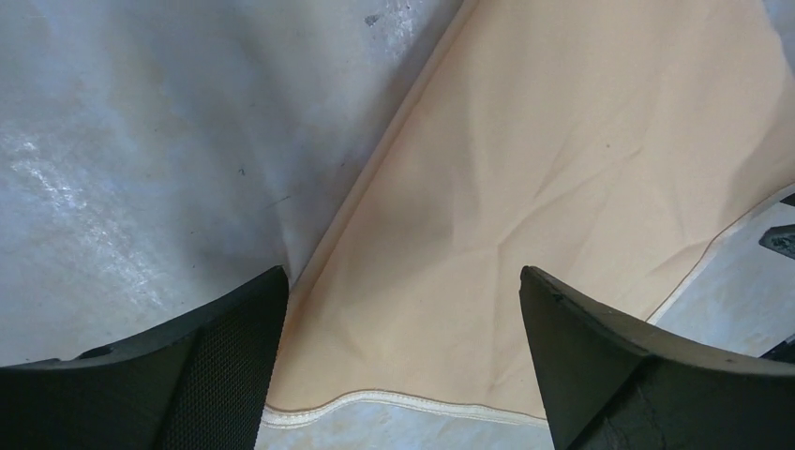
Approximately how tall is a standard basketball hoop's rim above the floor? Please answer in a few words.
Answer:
About 3.05 metres (10 feet)
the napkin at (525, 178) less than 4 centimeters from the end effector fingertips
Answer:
No.
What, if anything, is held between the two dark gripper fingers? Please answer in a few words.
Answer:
Nothing; the fingers are open.
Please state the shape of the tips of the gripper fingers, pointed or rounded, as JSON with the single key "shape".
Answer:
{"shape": "rounded"}
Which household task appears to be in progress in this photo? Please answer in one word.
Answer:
Folding
